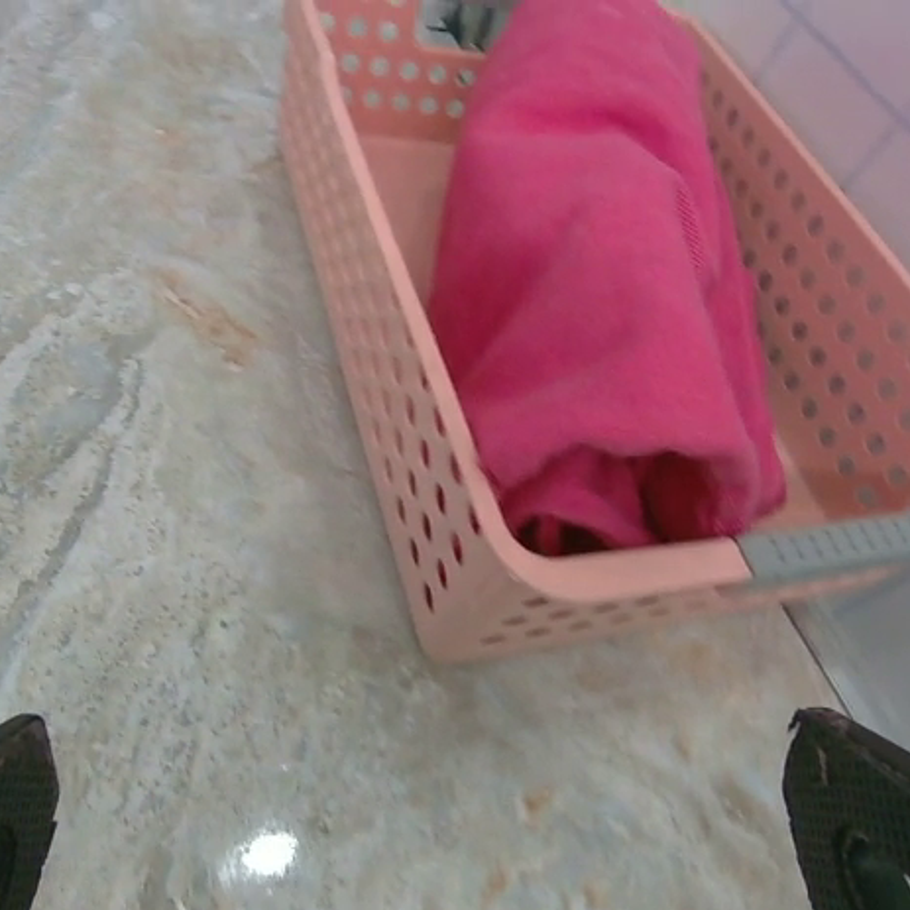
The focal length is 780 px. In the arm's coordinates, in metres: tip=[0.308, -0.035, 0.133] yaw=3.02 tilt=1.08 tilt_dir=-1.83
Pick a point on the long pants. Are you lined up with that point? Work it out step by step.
Long pants: at (598, 295)
Spot straight below the gripper: (294, 888)
Offset right in the image ≈ 0.050 m
Offset up in the image ≈ 0.116 m
Image right, in the arm's axes = (cos(yaw), sin(yaw)) = (cos(3.02), sin(3.02)) = (-0.993, 0.121)
Image up, in the arm's axes = (-sin(yaw), cos(yaw)) = (-0.121, -0.993)
Move = offset right * image right + offset up * image up = 0.050 * (-0.993, 0.121) + 0.116 * (-0.121, -0.993) = (-0.064, -0.109) m
Target = tip + move = (0.308, -0.035) + (-0.064, -0.109) = (0.244, -0.144) m
Distance to move = sqrt((-0.064)^2 + (-0.109)^2) = 0.126 m
Lined up (within 0.02 m)? 0.126 >= 0.02, so no
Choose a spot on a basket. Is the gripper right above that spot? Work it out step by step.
Basket: at (380, 433)
Spot straight below the gripper: (294, 888)
Offset right in the image ≈ 0.014 m
Offset up in the image ≈ 0.127 m
Image right, in the arm's axes = (cos(yaw), sin(yaw)) = (cos(3.02), sin(3.02)) = (-0.993, 0.121)
Image up, in the arm's axes = (-sin(yaw), cos(yaw)) = (-0.121, -0.993)
Move = offset right * image right + offset up * image up = 0.014 * (-0.993, 0.121) + 0.127 * (-0.121, -0.993) = (-0.029, -0.124) m
Target = tip + move = (0.308, -0.035) + (-0.029, -0.124) = (0.279, -0.159) m
Distance to move = sqrt((-0.029)^2 + (-0.124)^2) = 0.127 m
Lined up (within 0.02 m)? 0.127 >= 0.02, so no
